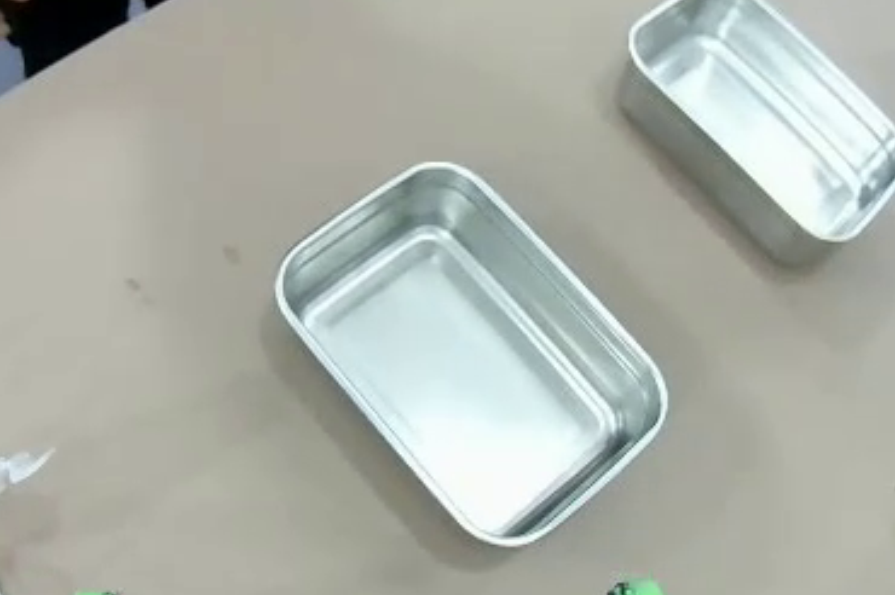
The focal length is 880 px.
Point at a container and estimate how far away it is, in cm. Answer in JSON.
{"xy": [470, 344], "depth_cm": 47.3}
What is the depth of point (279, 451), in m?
0.451
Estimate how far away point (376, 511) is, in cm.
44.2
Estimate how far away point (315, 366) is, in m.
0.468
